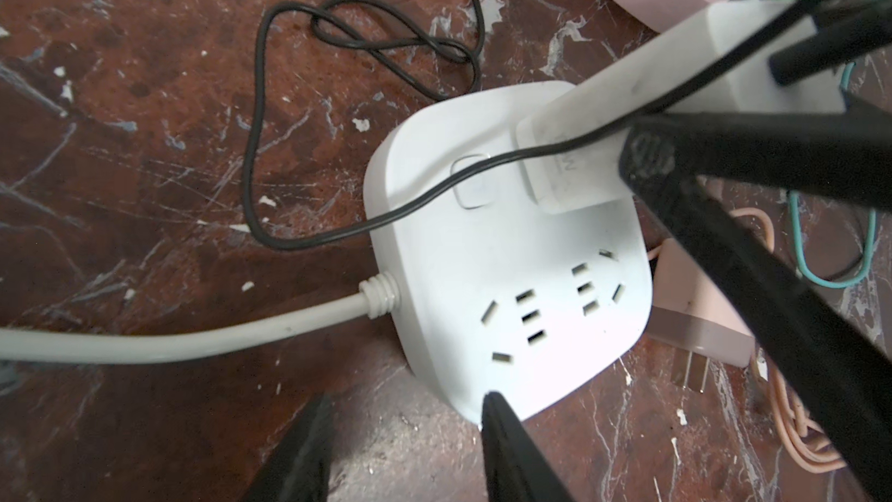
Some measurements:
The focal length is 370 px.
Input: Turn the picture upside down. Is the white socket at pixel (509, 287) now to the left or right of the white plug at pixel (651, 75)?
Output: Right.
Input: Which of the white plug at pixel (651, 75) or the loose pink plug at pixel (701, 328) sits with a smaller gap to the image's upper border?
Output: The white plug.
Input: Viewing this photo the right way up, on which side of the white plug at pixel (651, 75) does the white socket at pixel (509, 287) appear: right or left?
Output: Left.
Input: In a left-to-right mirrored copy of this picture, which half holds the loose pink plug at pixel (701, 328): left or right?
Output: Left.
